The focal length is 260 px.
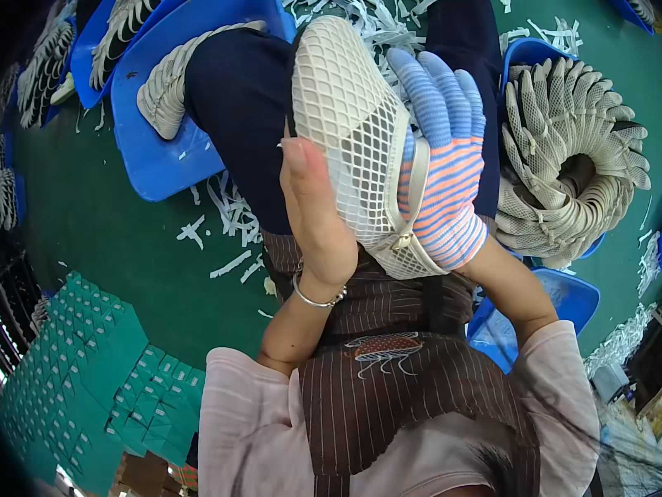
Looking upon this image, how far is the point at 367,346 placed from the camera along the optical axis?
25.8 cm

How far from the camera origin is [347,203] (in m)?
0.132

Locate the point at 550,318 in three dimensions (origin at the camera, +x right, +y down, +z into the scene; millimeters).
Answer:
(278, 88, 225)

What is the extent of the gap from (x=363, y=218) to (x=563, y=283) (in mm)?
1127

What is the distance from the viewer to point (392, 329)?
0.302m

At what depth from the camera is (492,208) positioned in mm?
386

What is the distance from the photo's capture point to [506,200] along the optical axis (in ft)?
1.395

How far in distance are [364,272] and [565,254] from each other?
0.532 metres

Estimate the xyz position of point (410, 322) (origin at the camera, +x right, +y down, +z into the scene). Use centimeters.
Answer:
(10.0, 9.4, 30.2)

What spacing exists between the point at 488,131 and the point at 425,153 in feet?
1.160

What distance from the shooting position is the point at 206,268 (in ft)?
2.940

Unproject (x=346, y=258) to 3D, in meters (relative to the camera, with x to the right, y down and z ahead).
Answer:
(0.009, 0.006, 0.148)

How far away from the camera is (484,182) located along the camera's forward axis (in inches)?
14.17

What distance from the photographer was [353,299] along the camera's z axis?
0.334m

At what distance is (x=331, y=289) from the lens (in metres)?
0.178
